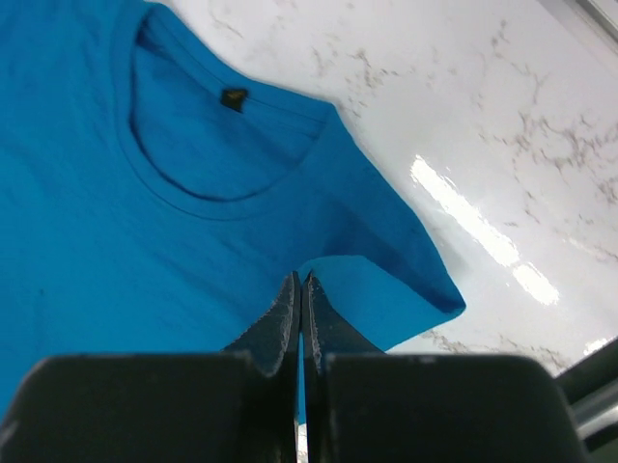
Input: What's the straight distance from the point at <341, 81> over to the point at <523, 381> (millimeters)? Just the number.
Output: 244
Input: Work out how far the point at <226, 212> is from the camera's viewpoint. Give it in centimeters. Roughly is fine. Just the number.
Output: 28
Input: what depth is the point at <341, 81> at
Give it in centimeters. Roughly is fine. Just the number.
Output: 25
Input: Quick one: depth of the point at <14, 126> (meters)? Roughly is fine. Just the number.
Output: 0.30
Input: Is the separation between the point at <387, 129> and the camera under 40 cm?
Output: yes
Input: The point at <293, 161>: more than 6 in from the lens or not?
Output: yes
